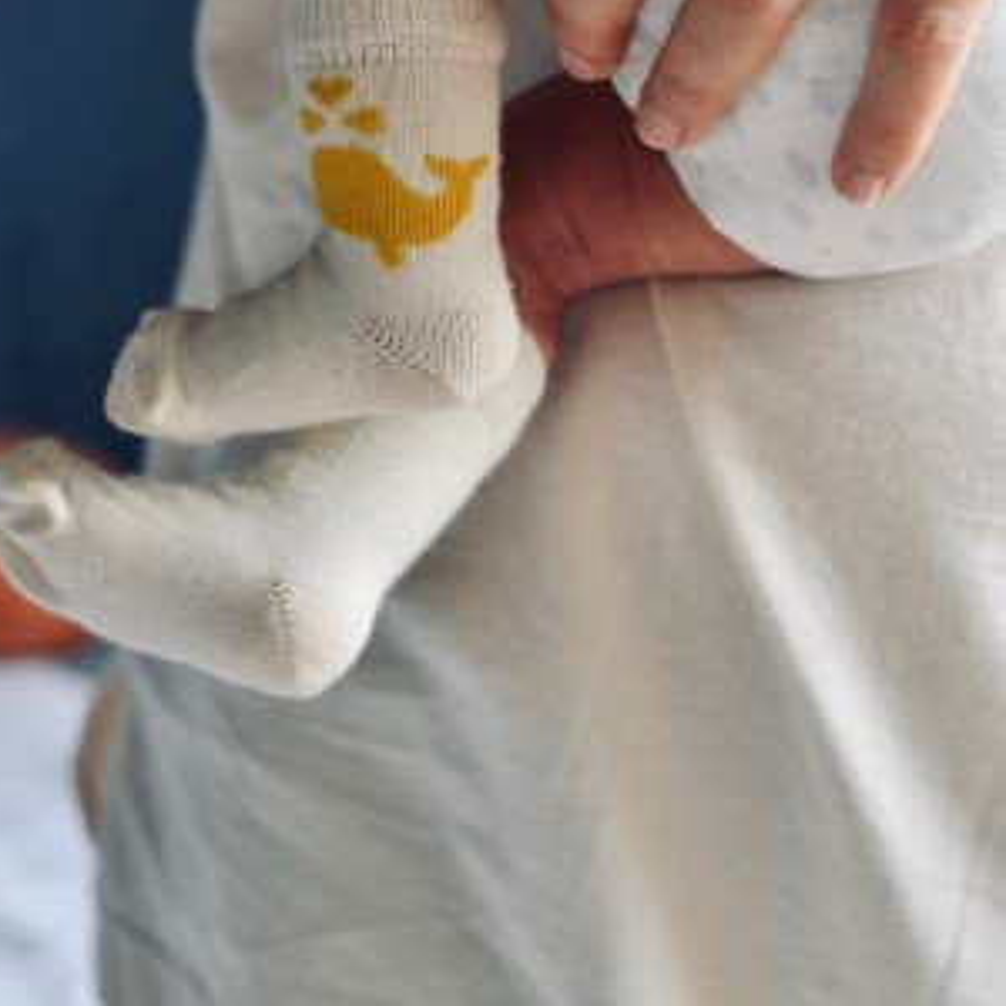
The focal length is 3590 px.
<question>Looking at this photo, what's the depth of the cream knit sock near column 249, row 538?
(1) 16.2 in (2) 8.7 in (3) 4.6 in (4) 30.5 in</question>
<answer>(4) 30.5 in</answer>
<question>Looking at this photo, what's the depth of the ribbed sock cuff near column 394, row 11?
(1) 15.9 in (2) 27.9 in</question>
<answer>(2) 27.9 in</answer>
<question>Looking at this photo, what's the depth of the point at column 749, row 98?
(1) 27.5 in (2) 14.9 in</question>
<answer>(1) 27.5 in</answer>
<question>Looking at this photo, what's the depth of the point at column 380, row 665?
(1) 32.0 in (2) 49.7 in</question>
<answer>(1) 32.0 in</answer>
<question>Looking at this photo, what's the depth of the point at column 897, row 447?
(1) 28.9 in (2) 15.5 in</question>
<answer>(1) 28.9 in</answer>
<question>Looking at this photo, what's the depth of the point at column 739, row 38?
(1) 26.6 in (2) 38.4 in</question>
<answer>(1) 26.6 in</answer>
